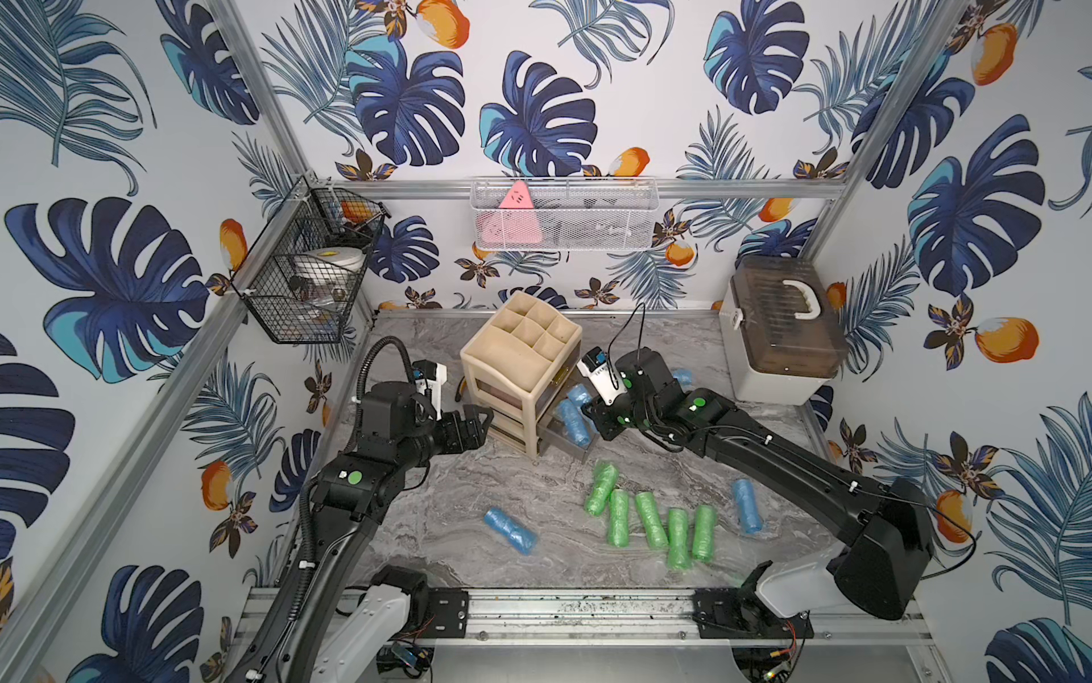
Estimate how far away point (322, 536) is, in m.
0.45
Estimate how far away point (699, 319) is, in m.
1.23
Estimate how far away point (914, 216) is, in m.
0.79
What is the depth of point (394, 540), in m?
0.84
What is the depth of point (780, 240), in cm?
109.2
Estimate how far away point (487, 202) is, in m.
0.96
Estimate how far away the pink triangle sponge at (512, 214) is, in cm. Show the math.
Opposite edges: (512, 185), (512, 244)
Actual size: about 12.2 cm
Size in the image = 244 - 185 = 59 px
Focal length: about 420 px
Distance from the camera = focal length * actual size / size in the image = 420 * 12.2 / 59 = 86.8 cm
